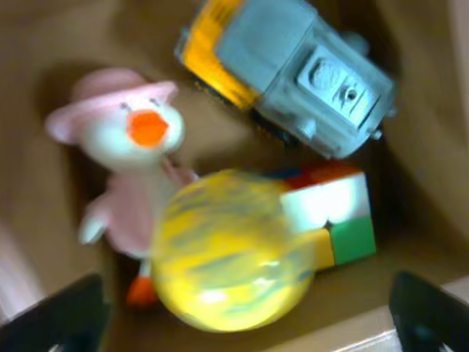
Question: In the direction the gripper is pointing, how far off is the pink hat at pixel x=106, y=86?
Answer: 8.5 centimetres along the approach axis.

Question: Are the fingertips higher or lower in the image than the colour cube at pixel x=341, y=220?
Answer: In the image, the fingertips appear lower than the colour cube at pixel x=341, y=220.

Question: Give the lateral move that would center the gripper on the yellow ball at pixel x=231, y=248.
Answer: 0.8 centimetres to the left, more or less.

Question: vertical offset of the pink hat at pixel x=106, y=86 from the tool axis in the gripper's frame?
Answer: Just 4.4 centimetres up.

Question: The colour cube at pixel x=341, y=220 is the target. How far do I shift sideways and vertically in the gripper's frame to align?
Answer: The gripper should go 4.8 centimetres to the right and 2.3 centimetres down.

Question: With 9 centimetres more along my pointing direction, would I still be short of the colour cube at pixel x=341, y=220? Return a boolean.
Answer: False

